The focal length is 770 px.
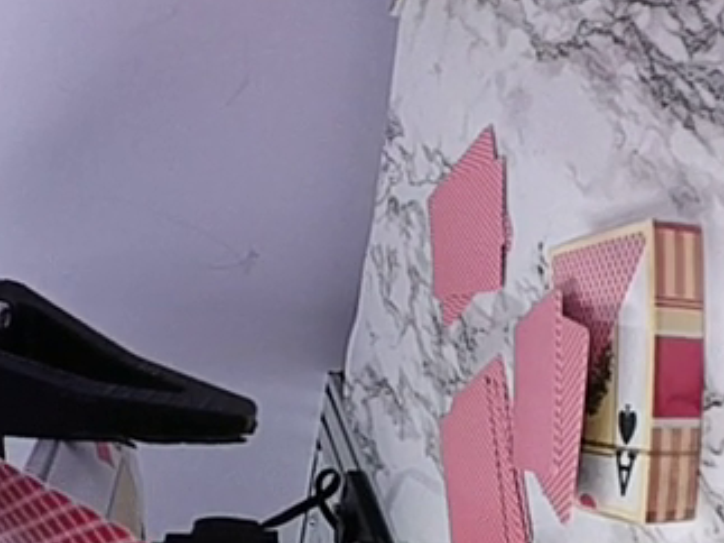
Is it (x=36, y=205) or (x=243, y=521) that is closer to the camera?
(x=243, y=521)

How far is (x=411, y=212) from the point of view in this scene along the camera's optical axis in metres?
0.491

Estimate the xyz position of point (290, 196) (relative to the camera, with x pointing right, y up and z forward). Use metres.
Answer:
(-0.055, 0.058, 0.598)

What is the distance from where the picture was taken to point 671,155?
0.244 meters

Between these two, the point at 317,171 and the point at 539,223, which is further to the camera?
the point at 317,171

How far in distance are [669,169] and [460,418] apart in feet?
0.625

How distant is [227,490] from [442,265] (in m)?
0.380

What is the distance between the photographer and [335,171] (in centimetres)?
59.9

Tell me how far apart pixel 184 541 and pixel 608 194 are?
311 millimetres

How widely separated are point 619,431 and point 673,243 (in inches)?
2.34

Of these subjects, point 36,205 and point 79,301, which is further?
point 79,301

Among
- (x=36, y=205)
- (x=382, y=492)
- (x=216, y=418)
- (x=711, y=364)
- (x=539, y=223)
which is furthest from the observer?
(x=36, y=205)

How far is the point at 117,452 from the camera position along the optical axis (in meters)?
0.163

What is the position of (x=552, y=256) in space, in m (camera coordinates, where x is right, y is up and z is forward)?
(0.070, 0.006, 0.280)

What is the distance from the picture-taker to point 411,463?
0.459 metres

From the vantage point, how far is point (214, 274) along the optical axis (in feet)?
1.996

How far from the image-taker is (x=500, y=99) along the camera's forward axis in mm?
372

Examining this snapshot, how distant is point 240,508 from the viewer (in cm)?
70.7

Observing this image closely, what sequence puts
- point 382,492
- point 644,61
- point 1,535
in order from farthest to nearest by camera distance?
point 382,492
point 644,61
point 1,535

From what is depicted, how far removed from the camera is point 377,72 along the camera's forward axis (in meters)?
0.576

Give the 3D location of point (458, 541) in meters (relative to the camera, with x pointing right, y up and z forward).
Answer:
(0.052, -0.137, 0.378)

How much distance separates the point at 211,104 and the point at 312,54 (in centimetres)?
8.3

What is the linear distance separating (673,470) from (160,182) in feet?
1.466
